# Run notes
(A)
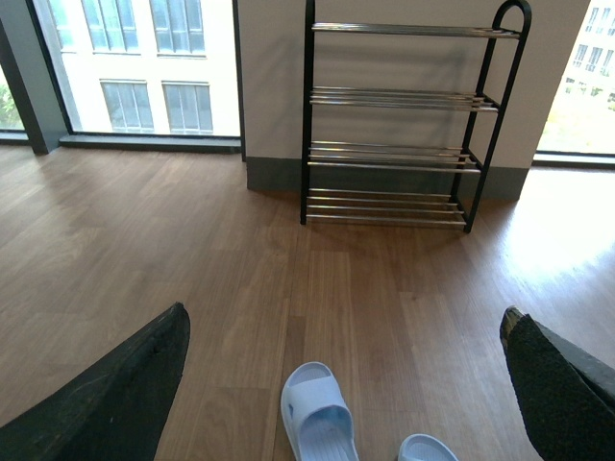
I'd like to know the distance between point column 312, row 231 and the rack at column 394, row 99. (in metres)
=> 0.44 m
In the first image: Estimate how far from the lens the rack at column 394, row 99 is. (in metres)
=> 1.07 m
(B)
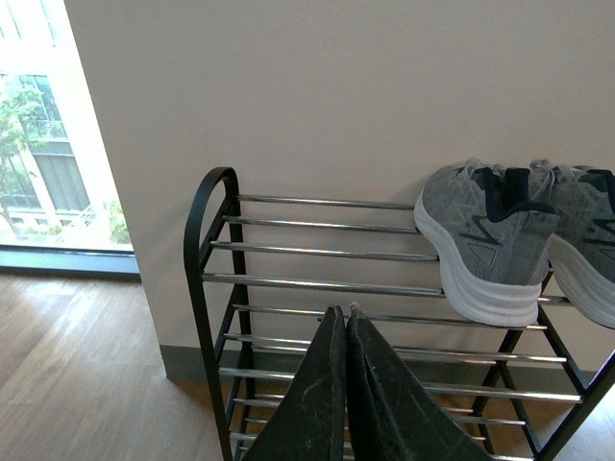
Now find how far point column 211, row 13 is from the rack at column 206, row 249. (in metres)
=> 0.27 m
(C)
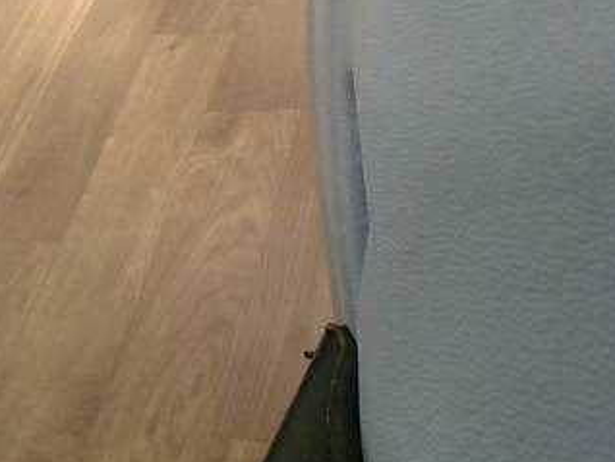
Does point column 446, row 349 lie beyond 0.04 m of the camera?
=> yes
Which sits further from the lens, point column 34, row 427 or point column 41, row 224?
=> point column 41, row 224
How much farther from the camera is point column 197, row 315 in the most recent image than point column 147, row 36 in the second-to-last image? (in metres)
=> 0.26 m
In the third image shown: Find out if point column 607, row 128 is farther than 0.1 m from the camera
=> no
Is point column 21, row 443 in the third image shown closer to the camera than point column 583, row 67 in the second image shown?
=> no
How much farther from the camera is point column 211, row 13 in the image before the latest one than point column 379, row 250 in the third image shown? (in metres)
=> 0.36 m
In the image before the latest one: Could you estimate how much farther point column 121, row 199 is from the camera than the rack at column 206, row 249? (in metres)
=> 0.17 m
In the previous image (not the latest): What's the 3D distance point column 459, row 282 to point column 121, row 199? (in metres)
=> 0.50 m
